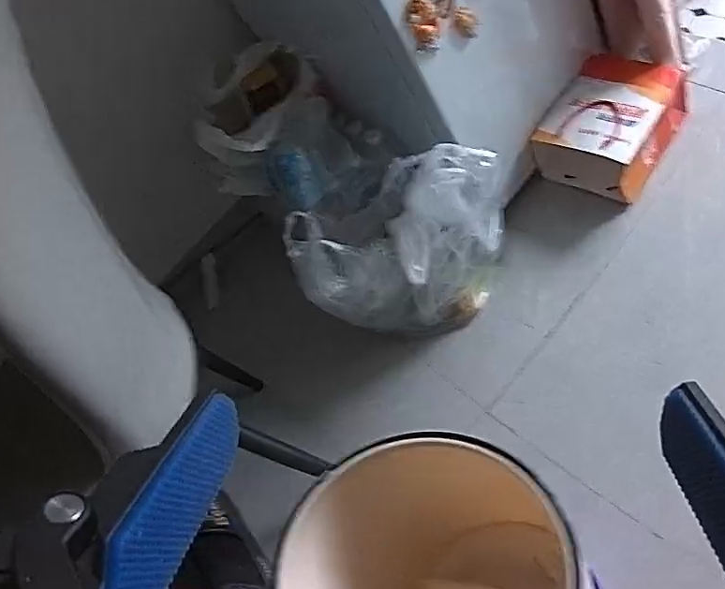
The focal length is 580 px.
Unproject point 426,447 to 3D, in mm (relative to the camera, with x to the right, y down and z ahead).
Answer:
(48, 121, 441)

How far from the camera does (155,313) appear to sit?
0.639 meters

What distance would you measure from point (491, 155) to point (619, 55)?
1.647 ft

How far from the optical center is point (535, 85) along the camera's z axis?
0.953 meters

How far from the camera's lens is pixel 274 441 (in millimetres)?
772

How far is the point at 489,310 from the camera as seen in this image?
3.159 feet

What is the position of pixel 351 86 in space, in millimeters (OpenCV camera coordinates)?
(-25, -367, 979)

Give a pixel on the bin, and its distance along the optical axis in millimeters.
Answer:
(372, 525), 510 millimeters

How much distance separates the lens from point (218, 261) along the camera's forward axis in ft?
4.576

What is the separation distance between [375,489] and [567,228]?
0.660m

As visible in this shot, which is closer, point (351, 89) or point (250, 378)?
point (351, 89)

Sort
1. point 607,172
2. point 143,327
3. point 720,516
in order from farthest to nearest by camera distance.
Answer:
point 607,172 → point 143,327 → point 720,516

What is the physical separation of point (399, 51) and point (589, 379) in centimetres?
56.1

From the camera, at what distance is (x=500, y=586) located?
0.540 m

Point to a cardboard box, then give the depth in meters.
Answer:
[611, 132], 0.894 meters

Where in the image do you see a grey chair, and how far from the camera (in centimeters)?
(25,198), 43.9 centimeters

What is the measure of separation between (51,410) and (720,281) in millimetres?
976

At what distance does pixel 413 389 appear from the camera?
952 millimetres

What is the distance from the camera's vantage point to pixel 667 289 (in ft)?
2.657

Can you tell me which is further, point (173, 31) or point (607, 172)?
point (173, 31)
